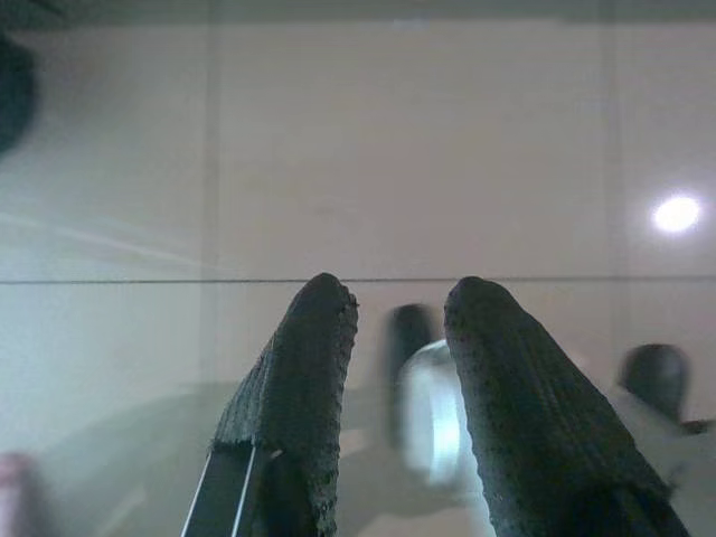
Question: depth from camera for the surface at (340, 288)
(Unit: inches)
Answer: Roughly 3.7 in.

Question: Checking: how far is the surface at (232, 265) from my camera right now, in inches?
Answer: Depth: 25.2 in.

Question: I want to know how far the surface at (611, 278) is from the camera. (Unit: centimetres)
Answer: Around 63.3 cm.

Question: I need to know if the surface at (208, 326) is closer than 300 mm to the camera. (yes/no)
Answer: no

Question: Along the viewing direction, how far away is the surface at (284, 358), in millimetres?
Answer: Looks like 71 mm.

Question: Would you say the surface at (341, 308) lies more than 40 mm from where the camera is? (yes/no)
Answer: yes

